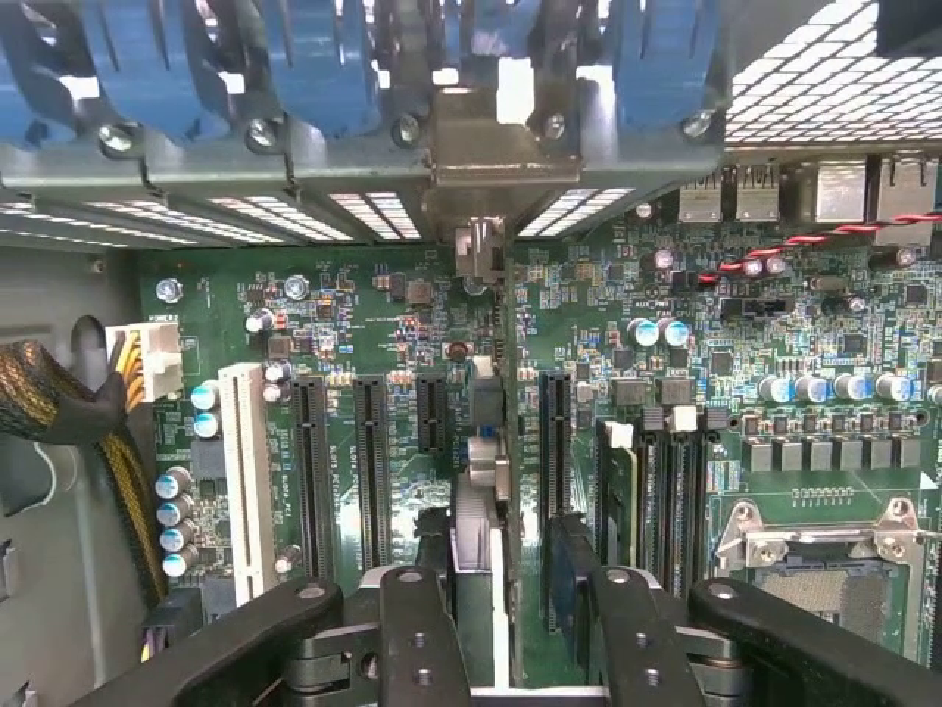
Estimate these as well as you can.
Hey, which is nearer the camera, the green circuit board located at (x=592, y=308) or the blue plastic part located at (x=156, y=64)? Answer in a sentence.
Between the green circuit board located at (x=592, y=308) and the blue plastic part located at (x=156, y=64), the one more in the foreground is the blue plastic part.
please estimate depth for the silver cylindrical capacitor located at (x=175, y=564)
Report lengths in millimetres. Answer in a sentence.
The silver cylindrical capacitor located at (x=175, y=564) sits 192 mm from the camera.
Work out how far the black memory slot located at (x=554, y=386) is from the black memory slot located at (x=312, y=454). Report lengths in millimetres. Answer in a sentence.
From the black memory slot located at (x=554, y=386) to the black memory slot located at (x=312, y=454) it is 82 mm.
